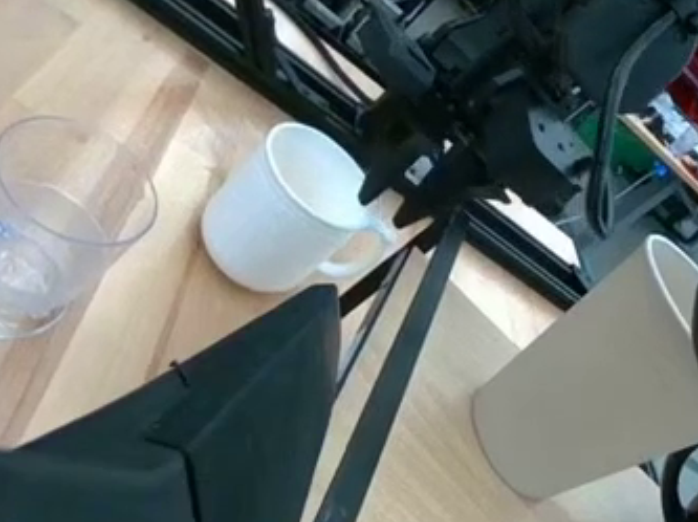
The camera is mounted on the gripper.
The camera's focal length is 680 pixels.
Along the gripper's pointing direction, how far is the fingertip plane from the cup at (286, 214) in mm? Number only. 294
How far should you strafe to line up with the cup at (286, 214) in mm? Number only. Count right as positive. -113
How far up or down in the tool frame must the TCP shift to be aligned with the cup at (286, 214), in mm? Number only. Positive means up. -105
